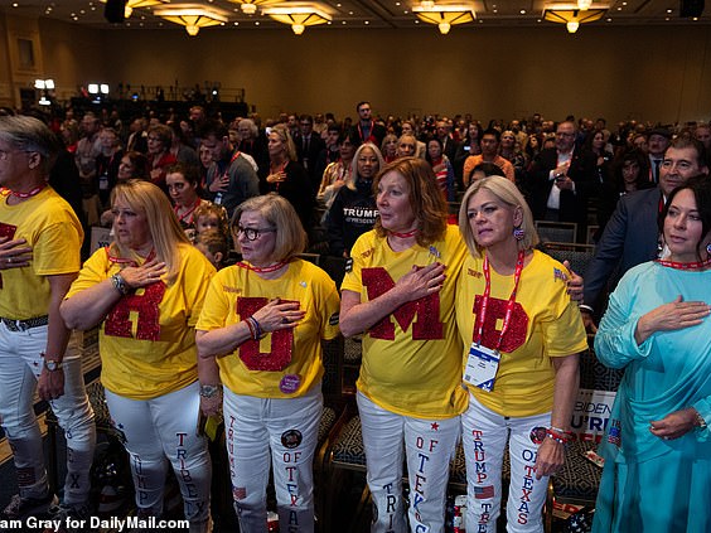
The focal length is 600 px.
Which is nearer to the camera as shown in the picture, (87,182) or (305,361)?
(305,361)

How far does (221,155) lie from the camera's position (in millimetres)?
4688

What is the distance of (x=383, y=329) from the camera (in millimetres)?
1963

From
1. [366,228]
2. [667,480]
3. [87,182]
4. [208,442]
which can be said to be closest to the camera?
[667,480]

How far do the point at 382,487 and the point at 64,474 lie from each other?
190 cm

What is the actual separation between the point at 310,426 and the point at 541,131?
1250 cm

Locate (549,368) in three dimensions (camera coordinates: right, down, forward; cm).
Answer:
(60, 32, 185)

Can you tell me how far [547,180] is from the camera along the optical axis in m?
5.42

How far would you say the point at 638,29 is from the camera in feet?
63.0

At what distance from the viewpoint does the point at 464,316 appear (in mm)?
1907

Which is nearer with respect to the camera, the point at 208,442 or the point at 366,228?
the point at 208,442

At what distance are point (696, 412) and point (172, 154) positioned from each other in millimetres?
5431

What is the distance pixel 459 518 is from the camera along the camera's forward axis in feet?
7.14

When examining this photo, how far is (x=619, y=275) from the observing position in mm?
3632

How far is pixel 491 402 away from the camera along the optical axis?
1872 mm

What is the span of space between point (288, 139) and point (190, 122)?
6.35 m

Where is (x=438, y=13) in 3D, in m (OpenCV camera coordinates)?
(1.97, -6.05, 14.25)

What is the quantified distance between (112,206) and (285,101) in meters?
21.5

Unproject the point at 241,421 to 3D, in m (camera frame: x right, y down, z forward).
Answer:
(-0.39, 0.53, 2.06)

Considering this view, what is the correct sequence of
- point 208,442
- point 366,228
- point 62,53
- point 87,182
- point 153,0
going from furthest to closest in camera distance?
point 62,53, point 153,0, point 87,182, point 366,228, point 208,442

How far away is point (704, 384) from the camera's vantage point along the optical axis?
5.69ft

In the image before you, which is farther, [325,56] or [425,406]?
[325,56]

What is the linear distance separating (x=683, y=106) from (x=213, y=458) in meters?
21.3
